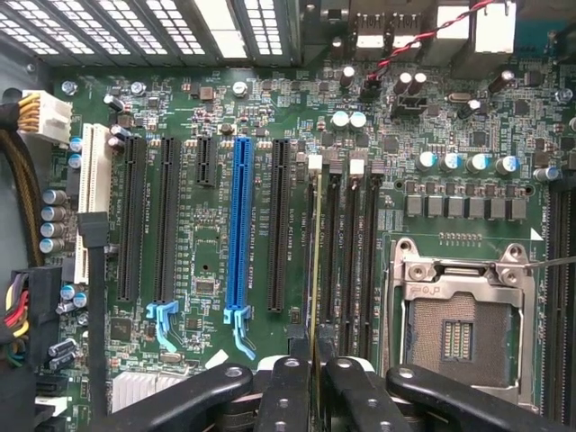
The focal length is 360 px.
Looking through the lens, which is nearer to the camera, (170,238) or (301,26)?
(301,26)

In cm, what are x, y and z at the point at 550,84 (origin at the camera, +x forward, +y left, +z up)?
(18.4, -13.8, 7.2)

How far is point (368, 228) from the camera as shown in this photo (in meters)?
0.184

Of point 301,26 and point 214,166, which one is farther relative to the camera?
point 214,166

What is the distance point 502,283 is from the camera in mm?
180

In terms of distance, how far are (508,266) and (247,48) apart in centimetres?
17.2

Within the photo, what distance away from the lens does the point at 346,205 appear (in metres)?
0.187

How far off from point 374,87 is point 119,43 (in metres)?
0.131

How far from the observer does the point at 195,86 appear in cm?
19.7

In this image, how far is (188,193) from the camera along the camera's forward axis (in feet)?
0.647

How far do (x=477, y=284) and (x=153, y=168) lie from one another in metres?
0.184

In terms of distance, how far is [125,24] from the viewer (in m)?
0.160

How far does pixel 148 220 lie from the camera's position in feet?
0.649

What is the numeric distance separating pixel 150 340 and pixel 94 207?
7.9cm

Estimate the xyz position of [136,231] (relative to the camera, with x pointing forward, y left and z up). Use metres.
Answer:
(0.194, 0.083, -0.006)

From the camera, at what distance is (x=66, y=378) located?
0.654 ft

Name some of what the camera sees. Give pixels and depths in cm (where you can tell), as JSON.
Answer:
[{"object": "ram", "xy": [315, 271]}, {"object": "open processor socket", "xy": [459, 334], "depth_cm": 18.1}]

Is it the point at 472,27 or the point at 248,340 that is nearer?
the point at 472,27
